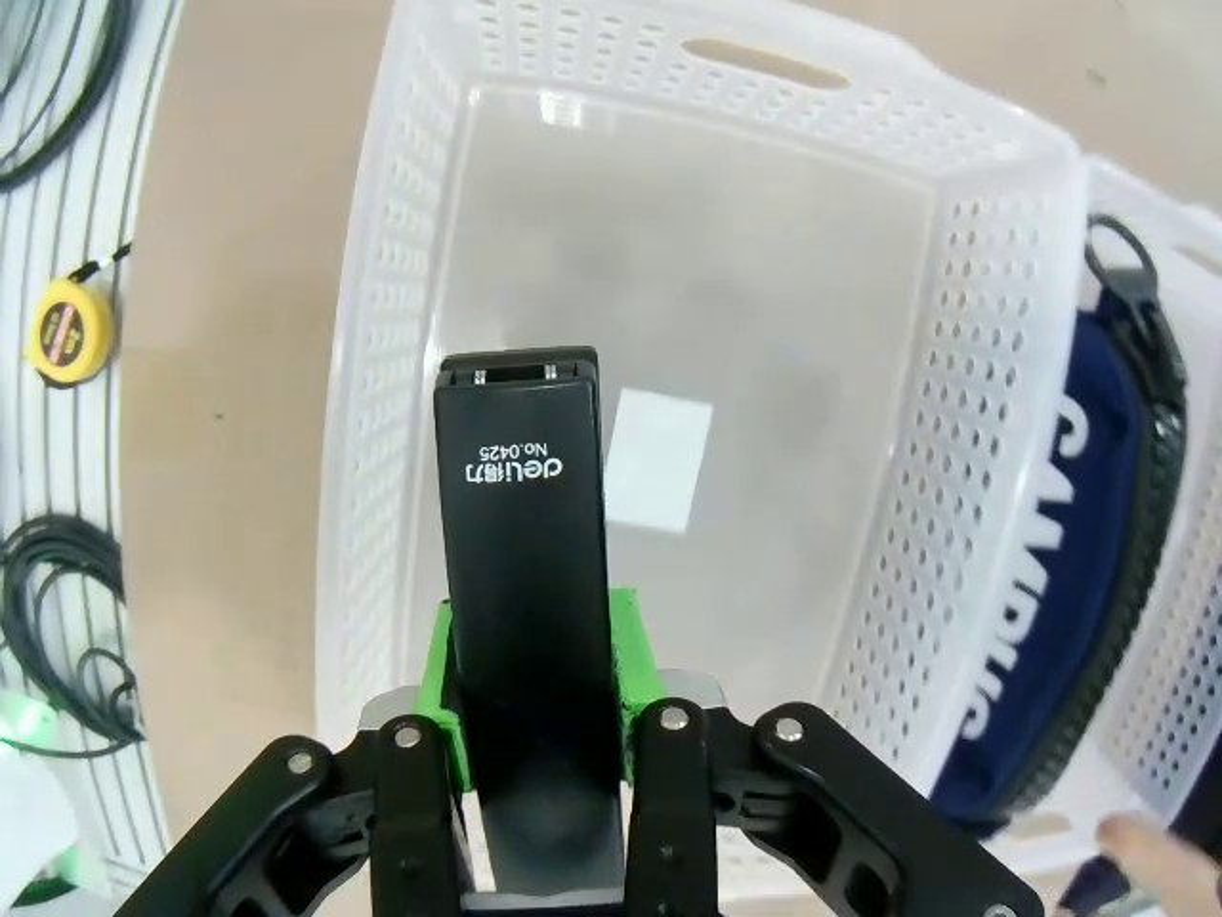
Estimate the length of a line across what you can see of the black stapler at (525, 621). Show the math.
Real span: about 2.7 cm
Opposite edges: (452, 627), (610, 616)
Apparent span = sqrt((610 - 452)^2 + (627 - 616)^2) = 158 px
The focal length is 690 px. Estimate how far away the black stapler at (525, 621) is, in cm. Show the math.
Depth = focal length * real span / apparent span = 690 * 2.7 / 158 = 11.8 cm
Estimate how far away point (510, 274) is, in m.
0.238
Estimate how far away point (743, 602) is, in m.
0.276
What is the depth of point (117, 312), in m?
0.352
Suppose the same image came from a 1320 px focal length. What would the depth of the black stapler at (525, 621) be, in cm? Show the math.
Depth = focal length * real span / apparent span = 1320 * 2.7 / 158 = 22.6 cm
